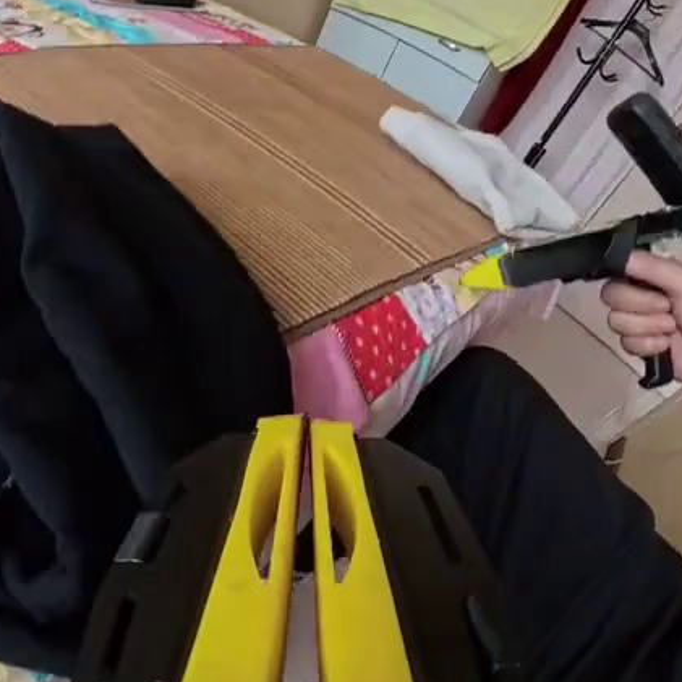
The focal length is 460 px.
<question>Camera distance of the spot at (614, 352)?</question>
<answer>263.3 cm.</answer>
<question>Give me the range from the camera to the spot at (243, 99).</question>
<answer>87.2 cm.</answer>
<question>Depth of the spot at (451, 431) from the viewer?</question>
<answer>57.3 cm.</answer>
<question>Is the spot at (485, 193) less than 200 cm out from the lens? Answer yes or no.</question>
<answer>Yes.</answer>
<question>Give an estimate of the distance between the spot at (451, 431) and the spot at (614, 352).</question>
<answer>260.3 cm.</answer>
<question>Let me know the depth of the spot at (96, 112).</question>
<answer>64.1 cm.</answer>
